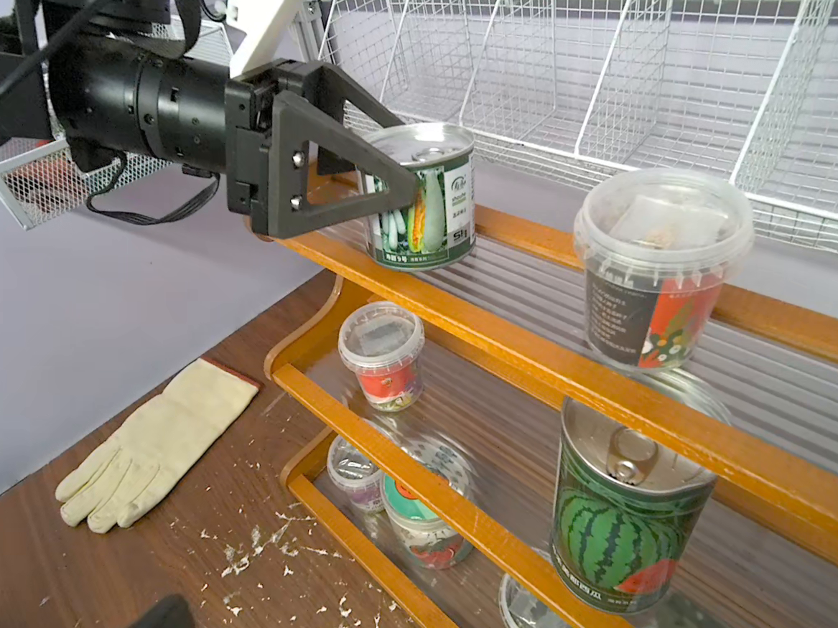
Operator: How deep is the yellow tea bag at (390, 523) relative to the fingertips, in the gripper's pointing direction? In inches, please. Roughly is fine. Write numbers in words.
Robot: No yellow tea bag visible.
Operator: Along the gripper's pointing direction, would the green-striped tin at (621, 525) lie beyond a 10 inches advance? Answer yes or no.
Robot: No.
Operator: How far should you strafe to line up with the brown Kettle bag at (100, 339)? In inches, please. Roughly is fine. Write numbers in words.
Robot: No brown Kettle bag in this image.
